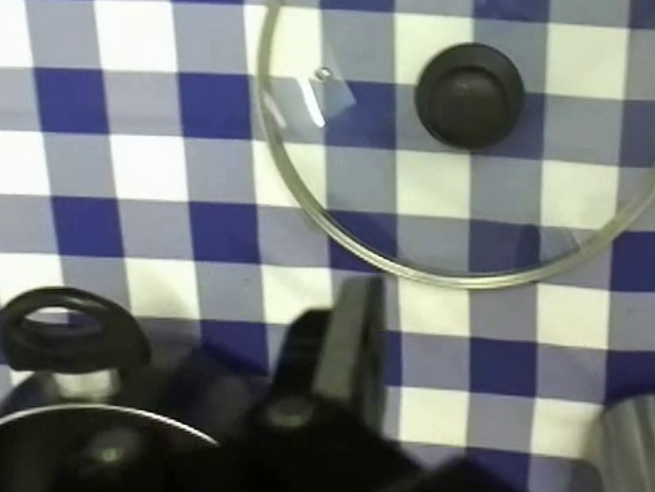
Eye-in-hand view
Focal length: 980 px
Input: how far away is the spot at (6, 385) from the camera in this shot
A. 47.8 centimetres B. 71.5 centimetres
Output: B
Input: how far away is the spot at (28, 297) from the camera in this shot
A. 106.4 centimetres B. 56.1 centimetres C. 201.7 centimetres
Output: B
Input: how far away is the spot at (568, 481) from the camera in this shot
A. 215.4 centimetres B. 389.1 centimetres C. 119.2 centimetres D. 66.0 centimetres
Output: D
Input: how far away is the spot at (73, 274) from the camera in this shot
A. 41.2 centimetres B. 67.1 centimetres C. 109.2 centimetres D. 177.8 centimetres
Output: B
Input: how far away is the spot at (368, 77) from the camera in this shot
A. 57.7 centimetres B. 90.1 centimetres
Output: A
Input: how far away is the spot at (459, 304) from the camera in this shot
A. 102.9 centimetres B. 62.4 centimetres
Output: B
